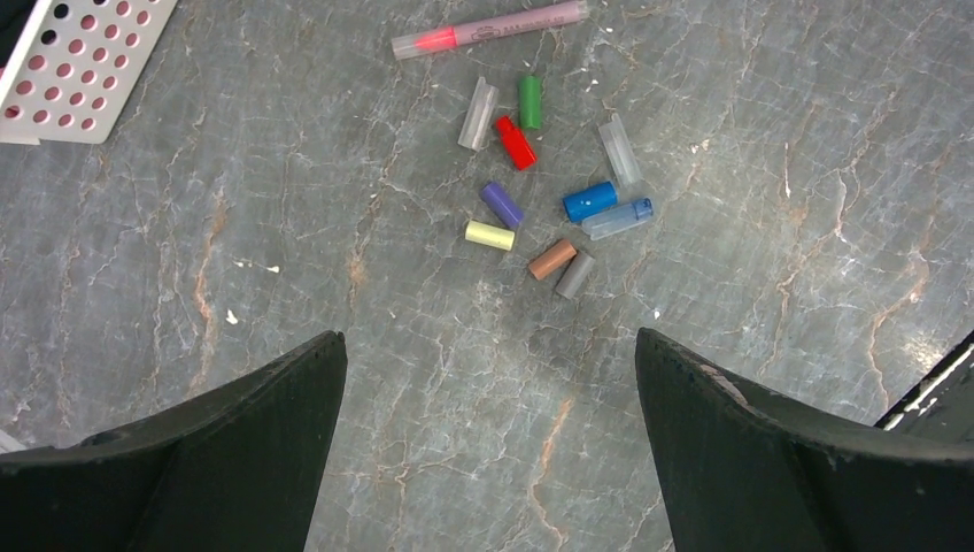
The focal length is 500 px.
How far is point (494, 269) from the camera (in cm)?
32.6
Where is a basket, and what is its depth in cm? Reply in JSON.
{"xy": [90, 39], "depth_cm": 27.1}
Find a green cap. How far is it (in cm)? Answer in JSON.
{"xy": [528, 86], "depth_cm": 29.7}
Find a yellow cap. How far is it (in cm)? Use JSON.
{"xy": [485, 235], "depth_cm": 31.4}
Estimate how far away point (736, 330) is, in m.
0.322
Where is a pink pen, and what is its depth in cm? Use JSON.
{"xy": [434, 40], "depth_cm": 29.7}
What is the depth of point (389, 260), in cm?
32.9
